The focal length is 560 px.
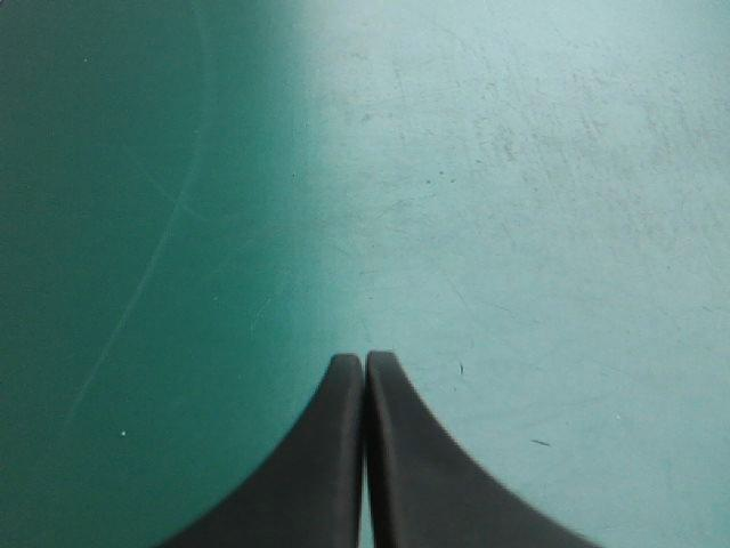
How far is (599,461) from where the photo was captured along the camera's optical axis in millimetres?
293

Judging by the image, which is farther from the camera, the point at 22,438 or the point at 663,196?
the point at 663,196

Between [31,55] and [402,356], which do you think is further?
[31,55]

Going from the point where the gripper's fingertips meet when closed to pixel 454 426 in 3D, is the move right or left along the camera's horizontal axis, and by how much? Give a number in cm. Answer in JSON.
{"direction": "right", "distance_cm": 4.8}

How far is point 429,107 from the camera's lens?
446 mm

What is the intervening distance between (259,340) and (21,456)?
0.399 ft

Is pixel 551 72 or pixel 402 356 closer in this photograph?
pixel 402 356

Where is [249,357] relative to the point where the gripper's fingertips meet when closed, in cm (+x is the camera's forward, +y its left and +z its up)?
(18.6, 6.2, -2.9)

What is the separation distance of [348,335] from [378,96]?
8.39 inches

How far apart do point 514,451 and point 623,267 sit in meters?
0.152

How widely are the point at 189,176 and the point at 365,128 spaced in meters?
0.133

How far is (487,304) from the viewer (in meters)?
0.342

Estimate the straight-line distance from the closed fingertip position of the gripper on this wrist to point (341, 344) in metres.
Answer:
0.198

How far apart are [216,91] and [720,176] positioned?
38.7cm

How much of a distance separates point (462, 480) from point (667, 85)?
52.1 cm

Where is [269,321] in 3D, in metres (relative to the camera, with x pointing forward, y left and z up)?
(0.320, 0.051, -0.043)

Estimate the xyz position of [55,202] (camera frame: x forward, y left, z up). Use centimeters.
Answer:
(35.5, 19.0, 2.7)

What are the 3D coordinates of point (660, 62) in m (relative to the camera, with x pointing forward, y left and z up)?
(0.513, -0.271, 0.166)

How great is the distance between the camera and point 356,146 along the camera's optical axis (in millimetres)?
412

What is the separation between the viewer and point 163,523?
256 mm

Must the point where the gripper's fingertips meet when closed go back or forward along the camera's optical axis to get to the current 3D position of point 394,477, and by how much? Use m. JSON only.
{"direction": "back", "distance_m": 0.047}

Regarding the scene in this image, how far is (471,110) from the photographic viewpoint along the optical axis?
450 millimetres

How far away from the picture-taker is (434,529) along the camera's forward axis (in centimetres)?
6.0

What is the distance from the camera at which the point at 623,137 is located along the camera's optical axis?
44.8cm

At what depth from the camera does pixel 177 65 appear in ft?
1.461
